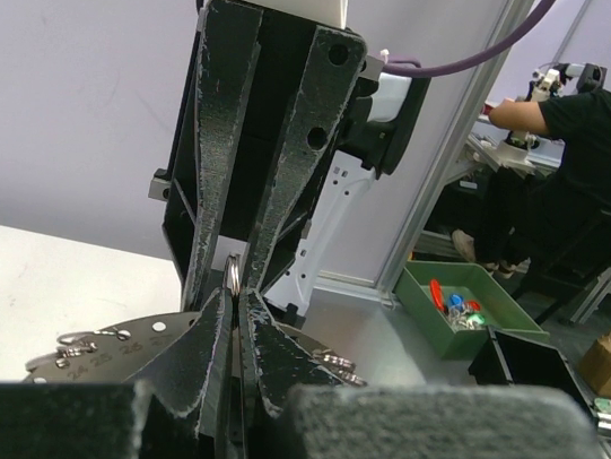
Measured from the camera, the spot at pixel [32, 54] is 69.3 cm away.
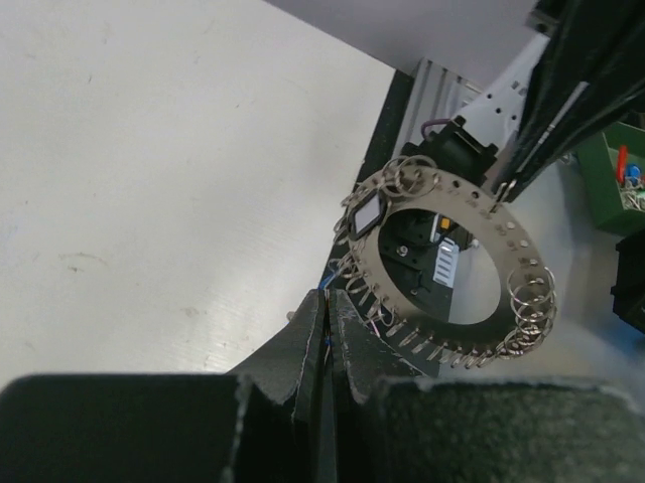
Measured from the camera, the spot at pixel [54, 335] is 40.5 cm away.
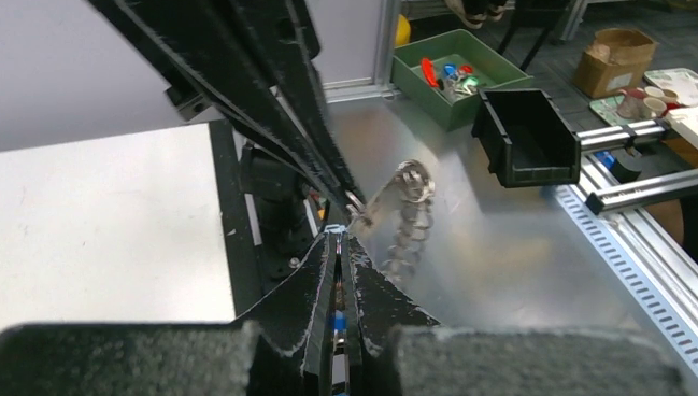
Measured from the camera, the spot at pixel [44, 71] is 71.0 cm away.
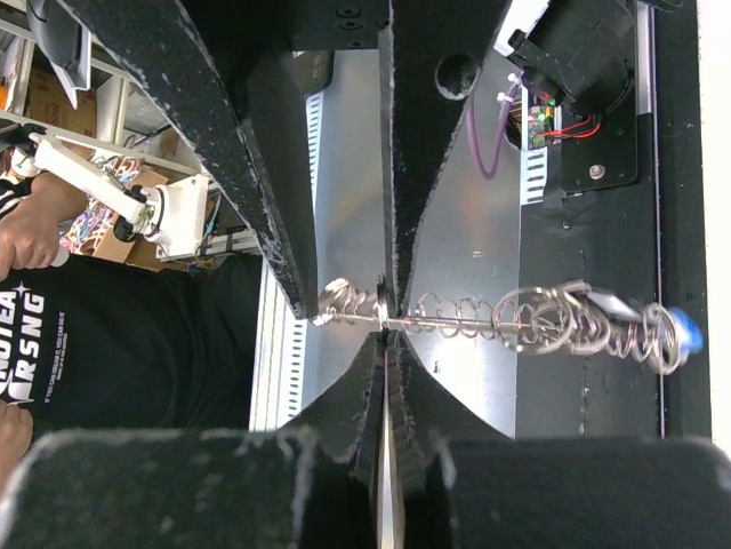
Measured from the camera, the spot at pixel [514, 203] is 51.8 cm away.
